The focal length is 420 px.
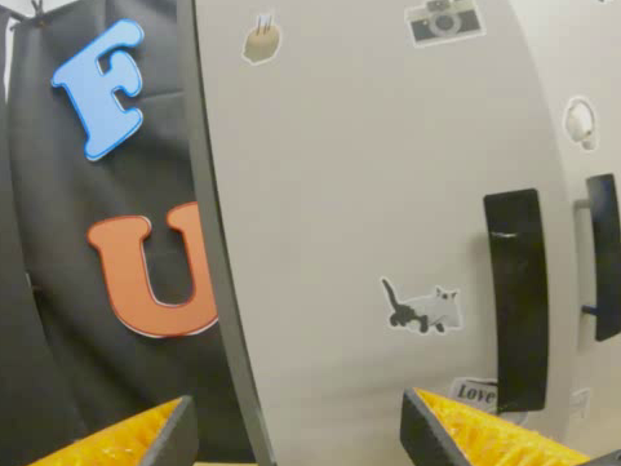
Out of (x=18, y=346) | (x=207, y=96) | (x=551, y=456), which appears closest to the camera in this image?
(x=551, y=456)

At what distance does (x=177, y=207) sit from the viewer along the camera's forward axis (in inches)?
35.64

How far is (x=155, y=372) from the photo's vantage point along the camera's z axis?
90.8 centimetres

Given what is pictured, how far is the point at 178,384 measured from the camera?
2.993ft

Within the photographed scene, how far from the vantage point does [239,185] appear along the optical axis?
0.321 metres

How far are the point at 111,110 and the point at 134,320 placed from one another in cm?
57.8

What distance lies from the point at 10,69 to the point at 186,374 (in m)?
1.018

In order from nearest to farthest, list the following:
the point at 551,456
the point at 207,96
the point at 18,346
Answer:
the point at 551,456, the point at 207,96, the point at 18,346

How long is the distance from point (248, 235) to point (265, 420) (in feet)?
0.629

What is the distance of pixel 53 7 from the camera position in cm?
84.5

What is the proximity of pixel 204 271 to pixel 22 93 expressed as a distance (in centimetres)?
72.0

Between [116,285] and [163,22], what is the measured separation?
74.4 cm

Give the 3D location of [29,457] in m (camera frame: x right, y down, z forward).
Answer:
(-0.632, 0.594, 0.642)

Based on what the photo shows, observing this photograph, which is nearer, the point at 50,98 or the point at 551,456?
the point at 551,456

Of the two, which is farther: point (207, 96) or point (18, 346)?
point (18, 346)

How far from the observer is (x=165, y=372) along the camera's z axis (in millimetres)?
910

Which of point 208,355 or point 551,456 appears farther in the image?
point 208,355

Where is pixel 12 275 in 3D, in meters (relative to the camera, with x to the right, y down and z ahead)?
(-0.678, 0.118, 0.760)

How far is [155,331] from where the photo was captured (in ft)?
2.975

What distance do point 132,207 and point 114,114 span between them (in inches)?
10.31

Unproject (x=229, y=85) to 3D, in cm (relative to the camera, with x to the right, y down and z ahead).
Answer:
(-6.7, -13.8, 31.6)

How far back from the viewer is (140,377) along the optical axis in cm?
90.7

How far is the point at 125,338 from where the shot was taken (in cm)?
90.1
